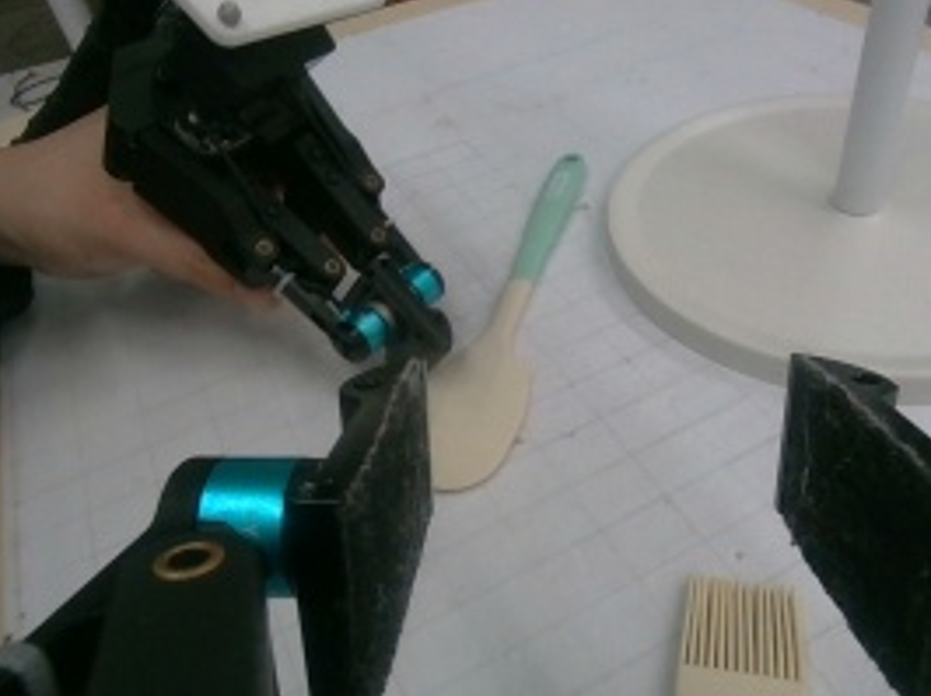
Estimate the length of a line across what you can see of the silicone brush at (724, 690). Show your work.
True span ≈ 3.1 cm
Edges: (677, 690), (806, 690)
Apparent span = 806 - 677 = 129 px
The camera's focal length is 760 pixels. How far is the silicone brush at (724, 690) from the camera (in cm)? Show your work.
Distance = focal length * true span / apparent span = 760 * 3.1 / 129 = 18.3 cm
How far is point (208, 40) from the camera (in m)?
0.219
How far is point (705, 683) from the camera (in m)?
0.186
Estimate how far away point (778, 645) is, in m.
0.192
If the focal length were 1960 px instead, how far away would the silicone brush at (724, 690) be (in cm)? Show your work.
Distance = focal length * true span / apparent span = 1960 * 3.1 / 129 = 47.1 cm
